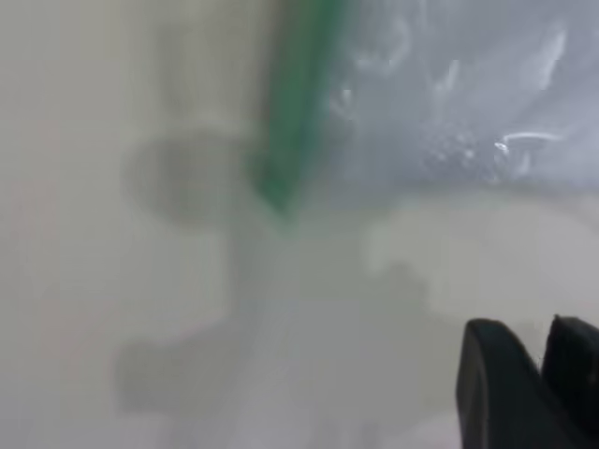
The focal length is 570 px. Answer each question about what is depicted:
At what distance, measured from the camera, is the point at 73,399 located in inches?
8.26

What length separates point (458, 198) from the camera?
21.2 centimetres

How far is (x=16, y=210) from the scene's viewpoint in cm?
20.0

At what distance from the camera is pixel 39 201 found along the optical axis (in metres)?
0.201

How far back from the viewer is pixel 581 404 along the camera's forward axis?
10.6 centimetres

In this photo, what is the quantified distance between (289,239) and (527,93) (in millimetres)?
101

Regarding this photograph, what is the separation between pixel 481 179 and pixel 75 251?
14.9cm

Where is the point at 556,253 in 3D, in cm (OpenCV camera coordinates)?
(9.5, 0.8, 21.9)

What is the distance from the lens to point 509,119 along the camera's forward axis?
0.687 feet

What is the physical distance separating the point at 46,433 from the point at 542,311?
19.0cm

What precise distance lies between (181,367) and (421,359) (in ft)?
0.297

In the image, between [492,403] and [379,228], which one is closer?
[492,403]

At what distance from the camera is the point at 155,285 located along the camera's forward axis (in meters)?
0.207

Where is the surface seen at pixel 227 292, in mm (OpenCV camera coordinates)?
(-29, 22, 210)

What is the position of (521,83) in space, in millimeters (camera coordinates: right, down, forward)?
(78, -53, 208)

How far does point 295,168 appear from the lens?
20.5 cm

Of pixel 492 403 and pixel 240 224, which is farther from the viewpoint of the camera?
pixel 240 224

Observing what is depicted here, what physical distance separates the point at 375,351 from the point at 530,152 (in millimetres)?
94

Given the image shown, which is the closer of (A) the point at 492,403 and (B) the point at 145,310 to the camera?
(A) the point at 492,403

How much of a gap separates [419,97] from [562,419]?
0.140 meters

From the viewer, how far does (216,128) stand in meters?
0.200
